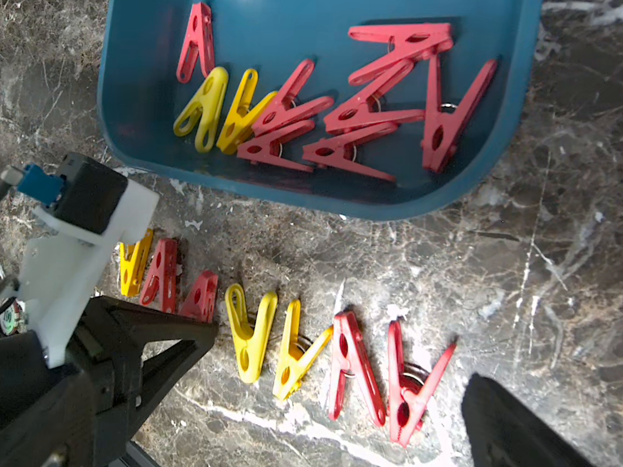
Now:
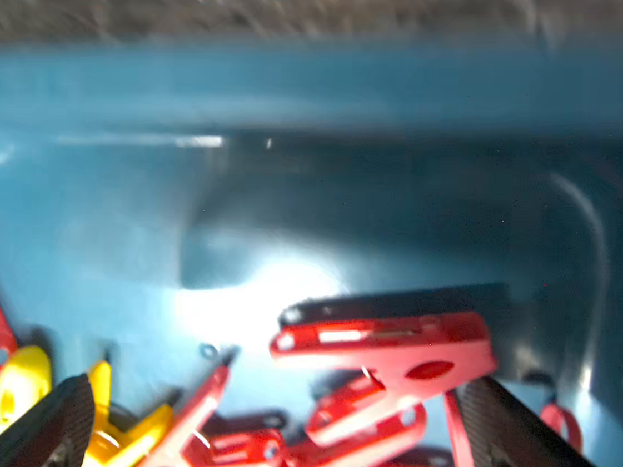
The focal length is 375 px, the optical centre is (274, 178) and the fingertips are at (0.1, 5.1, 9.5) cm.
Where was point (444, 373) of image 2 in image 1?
[424, 39]
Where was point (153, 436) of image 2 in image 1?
[268, 100]
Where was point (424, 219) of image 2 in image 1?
out of view
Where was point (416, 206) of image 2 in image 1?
out of view
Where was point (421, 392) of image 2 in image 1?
[410, 49]
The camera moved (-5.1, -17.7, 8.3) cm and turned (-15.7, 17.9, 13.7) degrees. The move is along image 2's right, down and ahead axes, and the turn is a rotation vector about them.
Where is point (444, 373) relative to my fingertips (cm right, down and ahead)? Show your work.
In image 1: (424, 39)
Lens distortion: small, but non-square pixels can throw off triangulation
Depth by eye ≈ 9.3 cm
Right of the camera ≈ 4.2 cm
Down from the camera ≈ 4.5 cm
Offset = (right, down, depth) - fingertips = (4.2, 4.5, 9.3) - (0.1, 5.1, 9.5) = (4.1, -0.6, -0.2) cm
Between the fingers? maybe
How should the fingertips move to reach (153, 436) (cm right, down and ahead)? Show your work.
In image 1: (268, 100)
Lens distortion: small
Corrected for the turn = (268, 100) rotated by (15.7, -17.9, -13.7) degrees = (103, -6)
Parallax in y = -6 - 436 = -442 px
Pixels from centre = -6 - 178 = -184 px
Depth = (focal length × move down - pixels from centre × move ahead) / parallax = (375 × (-17.7) - (-184) × 8.3) / (-442) = (-6637.5 - (-1527.2)) / (-442) = -5110.3 / (-442) = 11.6 cm
Right of the camera ≈ -3.8 cm
Down from the camera ≈ 7.5 cm
Offset = (right, down, depth) - fingertips = (-3.8, 7.5, 11.6) - (0.1, 5.1, 9.5) = (-3.9, 2.4, 2.1) cm
Between the fingers? no
